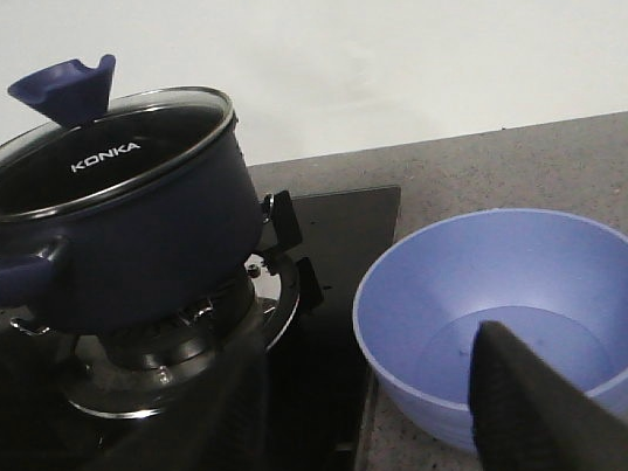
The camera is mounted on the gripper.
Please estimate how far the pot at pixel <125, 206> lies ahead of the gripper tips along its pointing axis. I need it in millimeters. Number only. 184
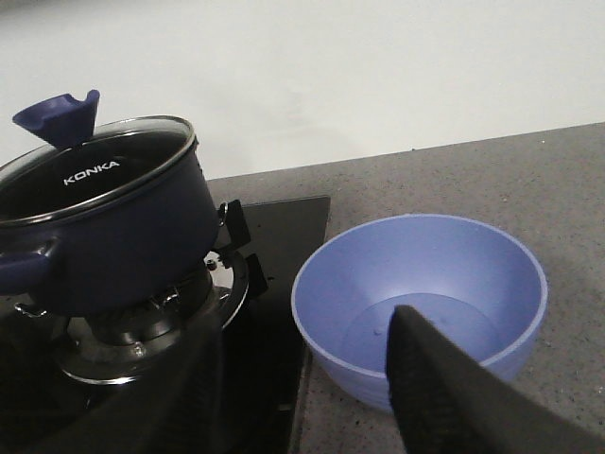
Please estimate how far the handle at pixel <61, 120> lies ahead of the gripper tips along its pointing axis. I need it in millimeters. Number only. 250
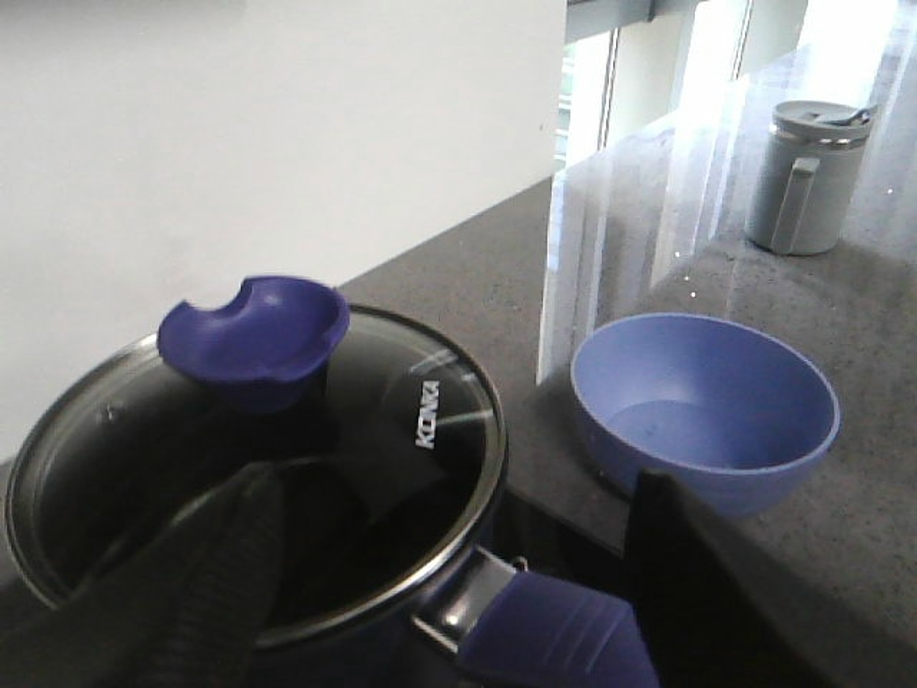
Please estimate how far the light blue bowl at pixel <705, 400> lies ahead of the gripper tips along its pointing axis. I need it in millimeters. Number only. 327
